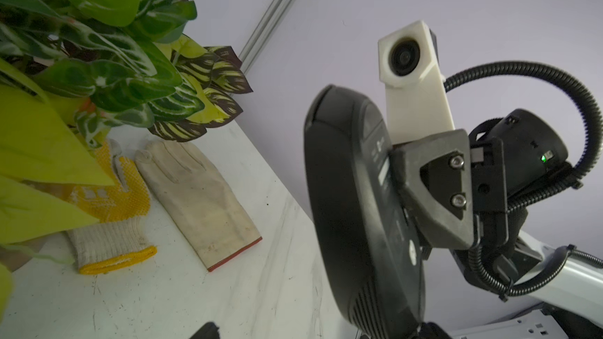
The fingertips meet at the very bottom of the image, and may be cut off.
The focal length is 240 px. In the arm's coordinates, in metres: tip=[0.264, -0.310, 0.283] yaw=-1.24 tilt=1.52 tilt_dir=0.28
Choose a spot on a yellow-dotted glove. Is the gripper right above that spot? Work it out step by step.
Yellow-dotted glove: at (111, 244)
Where the gripper would land: (324, 335)
Error right in the picture ≈ -0.123 m
Error up in the picture ≈ 0.164 m
Picture right, in the arm's axes = (cos(yaw), sin(yaw)) = (cos(-1.24), sin(-1.24)) = (0.325, -0.946)
Picture up, in the arm's axes = (-sin(yaw), cos(yaw)) = (0.946, 0.325)
Move = error right × picture right + error up × picture up = -0.123 × (0.325, -0.946) + 0.164 × (0.946, 0.325) = (0.115, 0.170) m
Target = tip + move = (0.264, -0.310) + (0.115, 0.170) = (0.379, -0.140) m
Distance to move = √(0.115² + 0.170²) = 0.205 m
Lined up (within 0.02 m)? 0.205 ≥ 0.02, so no
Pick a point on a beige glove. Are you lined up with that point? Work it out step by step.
Beige glove: at (190, 189)
Where the gripper would land: (324, 335)
Error right in the picture ≈ -0.101 m
Error up in the picture ≈ 0.310 m
Picture right, in the arm's axes = (cos(yaw), sin(yaw)) = (cos(-1.24), sin(-1.24)) = (0.325, -0.946)
Picture up, in the arm's axes = (-sin(yaw), cos(yaw)) = (0.946, 0.325)
Move = error right × picture right + error up × picture up = -0.101 × (0.325, -0.946) + 0.310 × (0.946, 0.325) = (0.260, 0.196) m
Target = tip + move = (0.264, -0.310) + (0.260, 0.196) = (0.524, -0.114) m
Distance to move = √(0.260² + 0.196²) = 0.326 m
Lined up (within 0.02 m)? 0.326 ≥ 0.02, so no
